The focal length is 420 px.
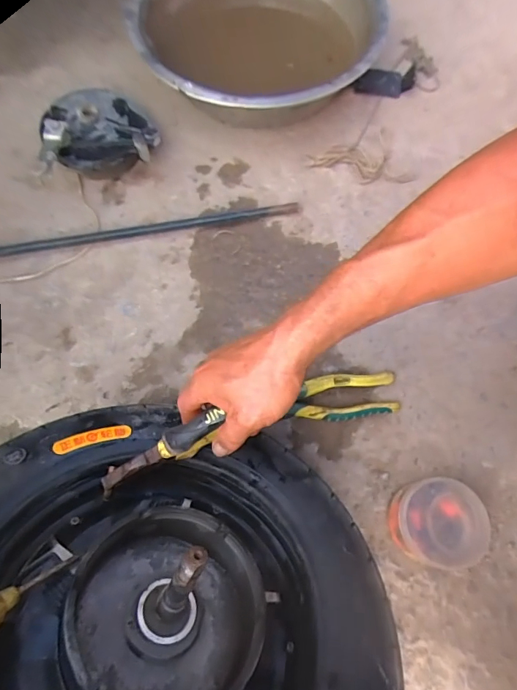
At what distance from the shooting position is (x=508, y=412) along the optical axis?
1.676 ft

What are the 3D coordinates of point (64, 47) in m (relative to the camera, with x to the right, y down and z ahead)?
(-0.334, -0.510, 0.720)

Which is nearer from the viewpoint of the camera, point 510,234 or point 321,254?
point 510,234

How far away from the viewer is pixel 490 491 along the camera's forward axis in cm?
47.8

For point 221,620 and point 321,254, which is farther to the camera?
point 321,254

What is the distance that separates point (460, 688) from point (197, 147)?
0.753 m

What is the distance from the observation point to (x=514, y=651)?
1.402 ft

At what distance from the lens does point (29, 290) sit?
1.869 ft

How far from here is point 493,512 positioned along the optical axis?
471mm

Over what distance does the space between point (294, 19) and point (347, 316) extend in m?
0.789

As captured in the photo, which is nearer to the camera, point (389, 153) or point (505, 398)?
point (505, 398)

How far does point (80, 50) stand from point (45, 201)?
1.015 feet

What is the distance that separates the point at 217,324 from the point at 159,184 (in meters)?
0.254

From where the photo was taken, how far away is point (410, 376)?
1.724ft

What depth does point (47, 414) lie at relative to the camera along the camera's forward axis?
20.09 inches

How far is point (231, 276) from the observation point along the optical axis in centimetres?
57.6

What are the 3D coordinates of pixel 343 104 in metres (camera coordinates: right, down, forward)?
(0.142, -0.400, 0.697)

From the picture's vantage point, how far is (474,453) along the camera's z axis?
494 millimetres

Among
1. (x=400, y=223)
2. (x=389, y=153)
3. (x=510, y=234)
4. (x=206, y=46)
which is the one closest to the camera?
(x=510, y=234)

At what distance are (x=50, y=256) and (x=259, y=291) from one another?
0.977ft

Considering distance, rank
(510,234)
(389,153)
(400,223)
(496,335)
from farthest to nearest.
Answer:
(389,153) > (496,335) > (400,223) > (510,234)

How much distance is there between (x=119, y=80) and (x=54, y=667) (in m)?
0.798

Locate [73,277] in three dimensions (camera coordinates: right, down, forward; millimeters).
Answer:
(-256, -94, 580)
